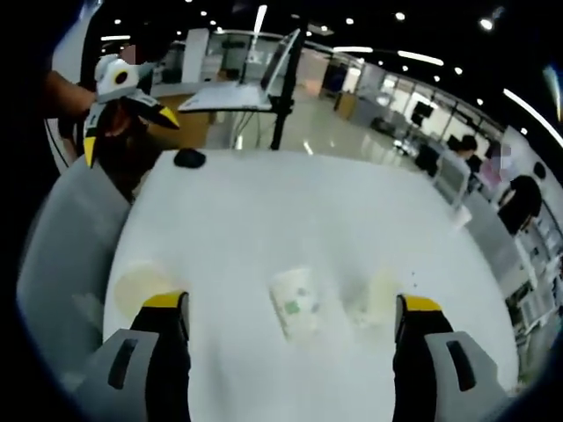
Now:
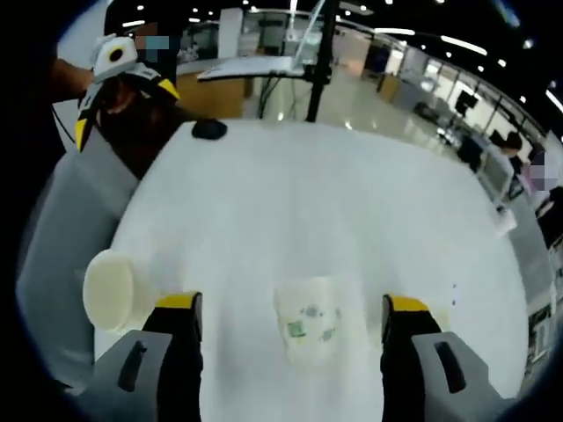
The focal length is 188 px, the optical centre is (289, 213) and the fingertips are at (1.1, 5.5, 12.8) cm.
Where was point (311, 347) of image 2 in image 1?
[304, 319]
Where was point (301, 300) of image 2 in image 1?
[291, 285]
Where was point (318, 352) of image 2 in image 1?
[310, 323]
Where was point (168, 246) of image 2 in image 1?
[162, 262]
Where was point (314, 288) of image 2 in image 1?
[300, 276]
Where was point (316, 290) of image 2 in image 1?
[301, 277]
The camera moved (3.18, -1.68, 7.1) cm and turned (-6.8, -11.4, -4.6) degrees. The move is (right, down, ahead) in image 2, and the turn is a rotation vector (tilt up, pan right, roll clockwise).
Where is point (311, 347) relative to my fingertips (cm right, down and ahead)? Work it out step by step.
In image 1: (304, 319)
Lens distortion: too large to triangulate
Estimated depth ≈ 14.8 cm
Right of the camera ≈ 2.2 cm
Down from the camera ≈ 13.1 cm
From the fingertips = (right, down, depth) - fingertips = (2.2, 13.1, 14.8) - (1.1, 5.5, 12.8) = (1.1, 7.6, 2.0) cm
Between the fingers? no
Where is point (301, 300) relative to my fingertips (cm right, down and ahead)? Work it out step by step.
In image 1: (291, 285)
Lens distortion: too large to triangulate
Estimated depth ≈ 16.7 cm
Right of the camera ≈ 1.1 cm
Down from the camera ≈ 8.4 cm
From the fingertips = (right, down, depth) - fingertips = (1.1, 8.4, 16.7) - (1.1, 5.5, 12.8) = (0.0, 2.9, 3.9) cm
Between the fingers? no
